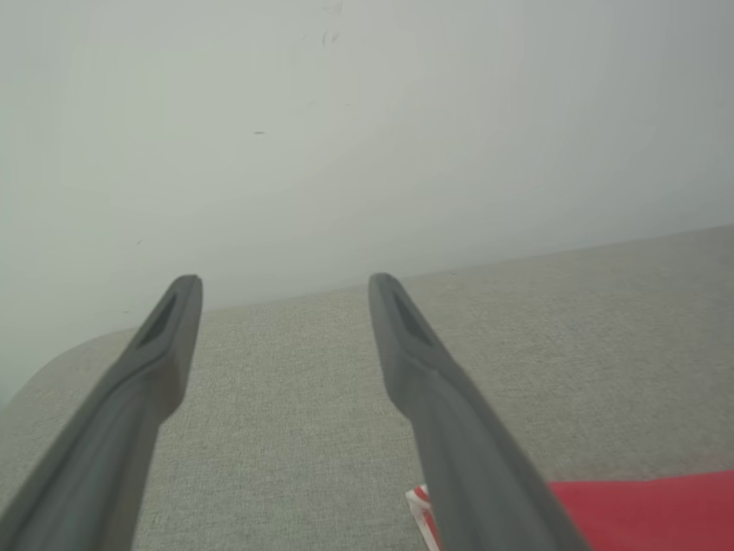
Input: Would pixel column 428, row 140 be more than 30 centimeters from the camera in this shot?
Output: Yes.
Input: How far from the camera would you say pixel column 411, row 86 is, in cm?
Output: Pixel column 411, row 86 sits about 52.7 centimeters away.
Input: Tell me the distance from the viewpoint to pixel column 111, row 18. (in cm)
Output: Depth: 43.9 centimeters.
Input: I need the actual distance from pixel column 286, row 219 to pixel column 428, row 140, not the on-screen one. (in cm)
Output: About 21.6 centimeters, straight-line.
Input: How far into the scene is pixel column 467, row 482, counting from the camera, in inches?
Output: Looks like 2.5 inches.
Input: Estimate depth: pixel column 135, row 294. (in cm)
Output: I'd say 61.3 centimeters.
